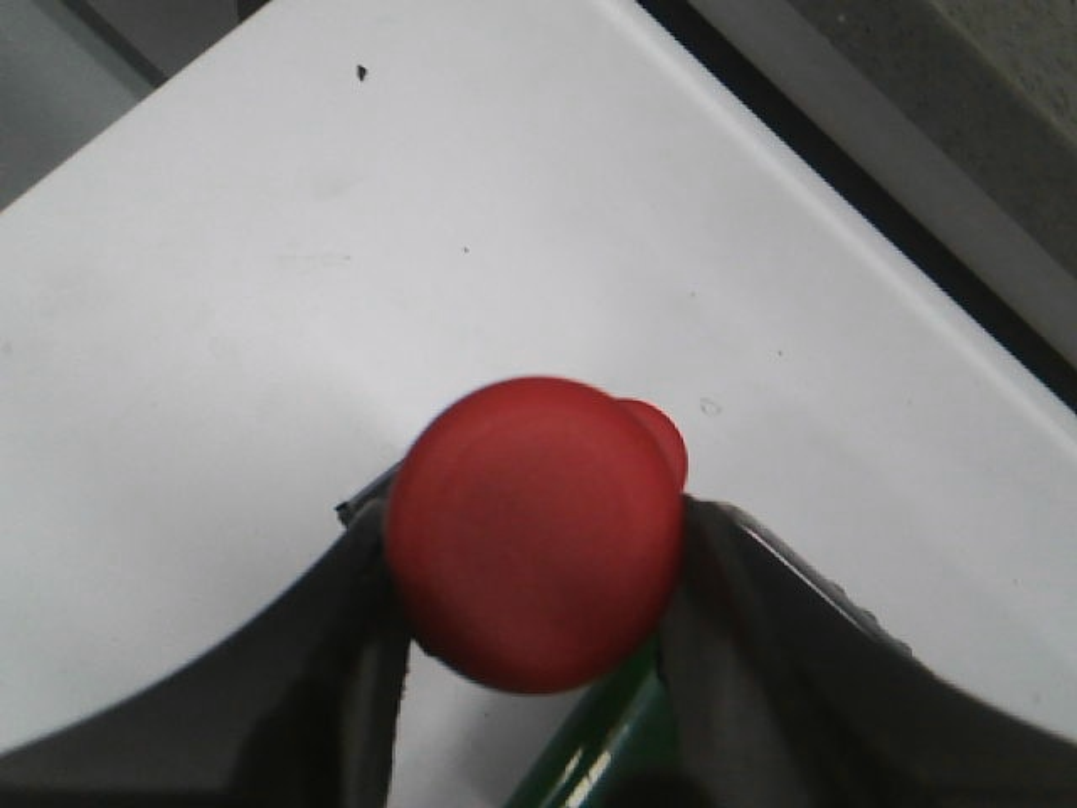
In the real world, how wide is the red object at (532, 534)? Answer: Approx. 37 mm.
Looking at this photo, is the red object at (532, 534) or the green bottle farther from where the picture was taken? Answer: The green bottle.
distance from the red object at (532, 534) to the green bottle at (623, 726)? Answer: Approx. 148 mm.
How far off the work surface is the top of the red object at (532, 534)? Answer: Approx. 198 mm.
